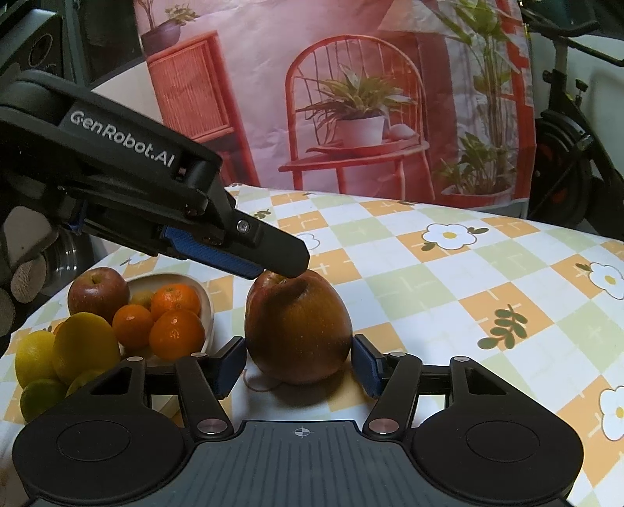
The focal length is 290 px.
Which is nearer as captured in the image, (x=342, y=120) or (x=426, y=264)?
(x=426, y=264)

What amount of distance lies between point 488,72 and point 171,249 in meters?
1.047

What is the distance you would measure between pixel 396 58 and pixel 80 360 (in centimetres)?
90.5

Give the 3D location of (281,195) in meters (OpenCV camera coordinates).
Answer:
(-0.029, -0.127, 0.463)

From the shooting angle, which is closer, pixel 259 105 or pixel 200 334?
pixel 200 334

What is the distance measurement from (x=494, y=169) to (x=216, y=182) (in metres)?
1.068

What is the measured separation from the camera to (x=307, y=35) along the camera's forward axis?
1.873ft

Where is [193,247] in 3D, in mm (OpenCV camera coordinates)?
(-57, -13, 149)

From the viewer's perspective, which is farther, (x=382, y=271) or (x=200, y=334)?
(x=382, y=271)

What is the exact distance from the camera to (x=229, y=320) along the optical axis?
0.225 m

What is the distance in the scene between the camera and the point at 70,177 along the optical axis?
0.070m

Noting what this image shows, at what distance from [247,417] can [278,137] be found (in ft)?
2.391

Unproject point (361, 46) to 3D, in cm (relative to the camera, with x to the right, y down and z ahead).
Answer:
(16.8, -60.6, 59.5)

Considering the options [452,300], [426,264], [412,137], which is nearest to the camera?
[452,300]

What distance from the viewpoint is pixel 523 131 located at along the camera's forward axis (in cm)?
71.9

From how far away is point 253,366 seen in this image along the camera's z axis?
0.181 meters

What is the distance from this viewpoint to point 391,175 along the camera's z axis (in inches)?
31.86

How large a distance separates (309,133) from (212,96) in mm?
283

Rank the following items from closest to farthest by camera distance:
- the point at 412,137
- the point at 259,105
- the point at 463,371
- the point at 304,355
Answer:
the point at 463,371
the point at 304,355
the point at 259,105
the point at 412,137

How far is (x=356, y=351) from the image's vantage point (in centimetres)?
13.1

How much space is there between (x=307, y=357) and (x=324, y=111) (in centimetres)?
74.2

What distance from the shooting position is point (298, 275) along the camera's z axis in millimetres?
133

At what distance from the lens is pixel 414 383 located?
0.074m
